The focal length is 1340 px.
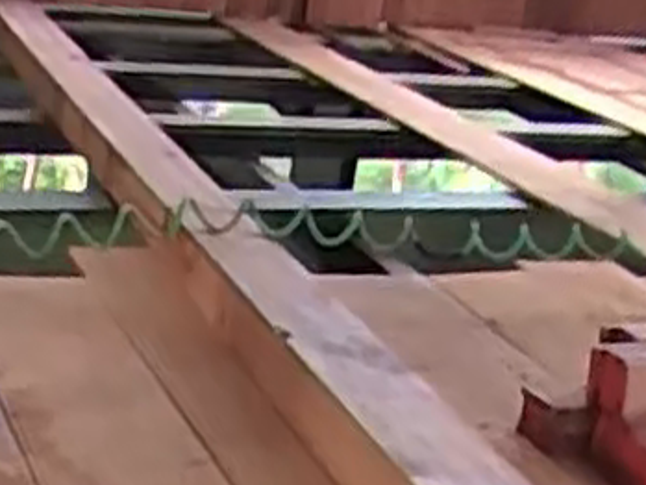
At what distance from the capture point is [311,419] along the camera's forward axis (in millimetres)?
1417

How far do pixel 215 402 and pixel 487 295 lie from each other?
74.0cm

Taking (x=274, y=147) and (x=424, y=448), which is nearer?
(x=424, y=448)

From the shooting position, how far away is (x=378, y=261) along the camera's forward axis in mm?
2051

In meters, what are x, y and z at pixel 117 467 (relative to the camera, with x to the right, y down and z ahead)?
(-0.201, 0.221, 1.310)

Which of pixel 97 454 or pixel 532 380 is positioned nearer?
pixel 97 454

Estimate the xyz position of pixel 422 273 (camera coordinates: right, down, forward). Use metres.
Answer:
(0.152, 0.047, 2.072)

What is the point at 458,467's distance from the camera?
1271 mm

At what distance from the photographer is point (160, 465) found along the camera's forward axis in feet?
4.40

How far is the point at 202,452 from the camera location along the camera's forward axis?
138.6 cm

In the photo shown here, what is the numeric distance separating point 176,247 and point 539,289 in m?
0.61

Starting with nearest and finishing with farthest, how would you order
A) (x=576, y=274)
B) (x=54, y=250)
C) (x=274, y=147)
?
1. (x=54, y=250)
2. (x=576, y=274)
3. (x=274, y=147)

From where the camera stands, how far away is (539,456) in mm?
1500

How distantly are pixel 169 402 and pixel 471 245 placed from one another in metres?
0.69

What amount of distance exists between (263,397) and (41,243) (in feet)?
1.82

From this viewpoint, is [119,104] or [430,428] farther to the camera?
[119,104]

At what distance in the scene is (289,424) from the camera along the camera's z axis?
1.43 m

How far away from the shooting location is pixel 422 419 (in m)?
1.36

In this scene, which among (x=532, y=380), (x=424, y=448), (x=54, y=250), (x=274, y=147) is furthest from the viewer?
(x=274, y=147)

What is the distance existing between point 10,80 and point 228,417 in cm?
132.9

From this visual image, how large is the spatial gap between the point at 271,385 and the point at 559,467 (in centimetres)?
32.8

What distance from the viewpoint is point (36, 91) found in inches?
100.21

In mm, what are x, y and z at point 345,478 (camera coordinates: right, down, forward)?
(22, 237, 1360)
